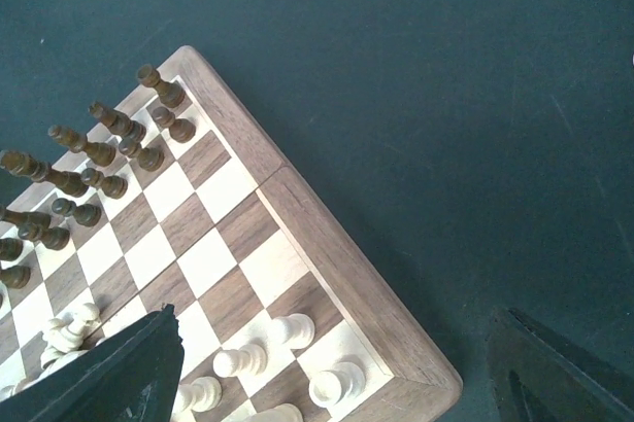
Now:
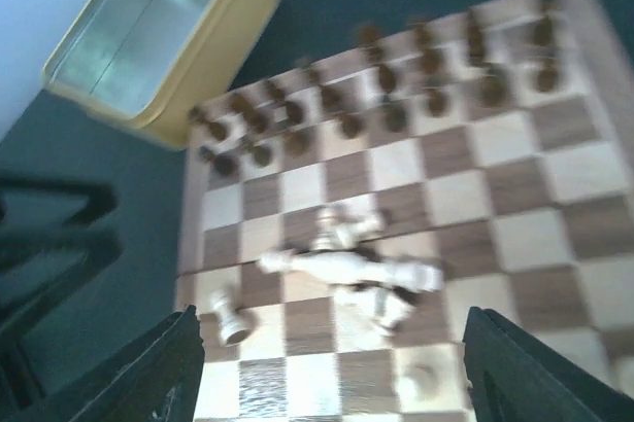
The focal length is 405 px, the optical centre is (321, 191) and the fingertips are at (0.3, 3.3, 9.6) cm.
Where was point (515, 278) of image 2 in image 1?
[203, 299]
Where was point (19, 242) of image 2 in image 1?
out of view
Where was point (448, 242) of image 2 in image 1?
[151, 297]
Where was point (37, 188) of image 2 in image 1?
out of view
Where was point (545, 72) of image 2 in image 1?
[182, 125]
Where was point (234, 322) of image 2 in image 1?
out of view
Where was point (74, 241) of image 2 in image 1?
out of view
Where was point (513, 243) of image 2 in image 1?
[195, 271]
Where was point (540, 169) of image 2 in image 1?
[199, 201]
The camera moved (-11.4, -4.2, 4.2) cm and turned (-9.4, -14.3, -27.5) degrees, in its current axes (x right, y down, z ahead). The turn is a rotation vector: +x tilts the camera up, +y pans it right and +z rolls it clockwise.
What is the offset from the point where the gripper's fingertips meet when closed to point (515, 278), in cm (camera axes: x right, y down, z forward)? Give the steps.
Same point in image 1: (203, 299)
Lens distortion: small
Corrected for the turn = (203, 299) rotated by (9.4, 14.3, 27.5) degrees = (287, 190)
Disparity in x = 287 - 515 = -228 px
Pixels from centre = 287 - 321 = -34 px
Depth = (focal length * move right - pixels from centre * move ahead) / disparity = (405 * (-11.4) - (-34) * 4.2) / (-228) = (-4617 - (-142.8)) / (-228) = -4474.2 / (-228) = 19.6 cm
Right of the camera = (x - centre x) * depth / focal length = (515 - 321) * 19.6 / 405 = 9.4 cm
Down from the camera = (y - centre y) * depth / focal length = (278 - 191) * 19.6 / 405 = 4.2 cm
Offset = (right, down, depth) - fingertips = (9.4, 4.2, 19.6) - (0.3, 3.3, 9.6) = (9.1, 0.9, 10.0) cm
Between the fingers? no
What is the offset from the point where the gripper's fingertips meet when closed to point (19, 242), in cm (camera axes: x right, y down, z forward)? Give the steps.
Same point in image 1: out of view, so can't triangulate
Estimated depth ≈ 16.2 cm
Right of the camera ≈ -12.3 cm
Down from the camera ≈ 2.1 cm
Offset = (right, down, depth) - fingertips = (-12.3, 2.1, 16.2) - (0.3, 3.3, 9.6) = (-12.6, -1.2, 6.6) cm
Between the fingers? no
